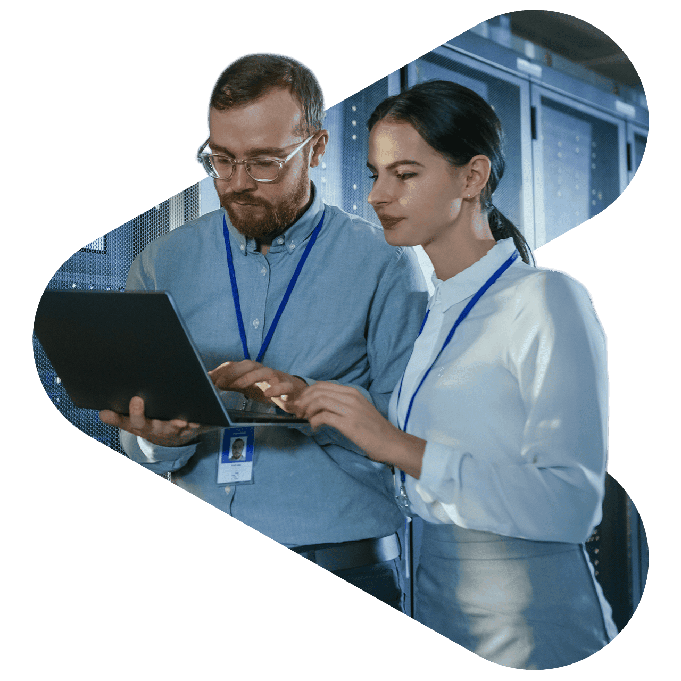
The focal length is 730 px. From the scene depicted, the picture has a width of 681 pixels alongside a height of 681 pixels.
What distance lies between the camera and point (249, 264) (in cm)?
275

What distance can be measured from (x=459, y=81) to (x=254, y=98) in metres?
0.72

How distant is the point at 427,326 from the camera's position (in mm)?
2479

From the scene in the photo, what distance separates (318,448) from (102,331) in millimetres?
867

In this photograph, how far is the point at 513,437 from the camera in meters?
2.23

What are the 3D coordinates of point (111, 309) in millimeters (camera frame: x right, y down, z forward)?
(-771, -105, 2461)

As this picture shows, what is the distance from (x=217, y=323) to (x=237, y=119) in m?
0.74

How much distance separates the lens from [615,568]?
7.96ft

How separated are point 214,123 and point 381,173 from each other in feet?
2.19

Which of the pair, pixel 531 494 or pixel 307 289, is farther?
pixel 307 289

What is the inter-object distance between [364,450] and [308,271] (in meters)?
0.70

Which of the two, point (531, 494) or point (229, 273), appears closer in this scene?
point (531, 494)

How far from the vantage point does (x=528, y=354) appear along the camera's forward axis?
2.19 m

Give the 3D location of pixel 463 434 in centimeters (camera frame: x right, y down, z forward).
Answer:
(38, 29, 226)

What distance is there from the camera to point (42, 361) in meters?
3.01

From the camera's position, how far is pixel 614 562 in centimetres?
242

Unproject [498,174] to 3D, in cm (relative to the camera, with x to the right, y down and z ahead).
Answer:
(53, -55, 243)

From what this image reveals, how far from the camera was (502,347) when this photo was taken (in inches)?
87.9

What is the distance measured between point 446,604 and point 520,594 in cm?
27

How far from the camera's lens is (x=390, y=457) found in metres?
2.29
